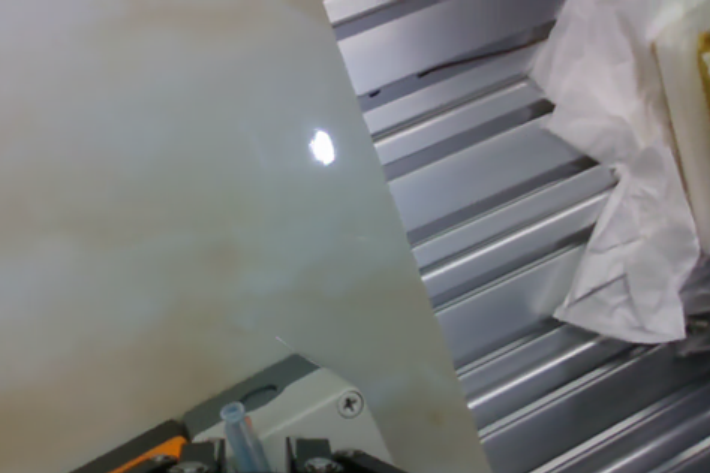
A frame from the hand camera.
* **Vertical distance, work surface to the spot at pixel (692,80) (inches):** 1.2
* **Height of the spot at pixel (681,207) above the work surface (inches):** 0.6
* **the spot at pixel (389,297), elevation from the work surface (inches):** 0.0
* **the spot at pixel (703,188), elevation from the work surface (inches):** 0.8
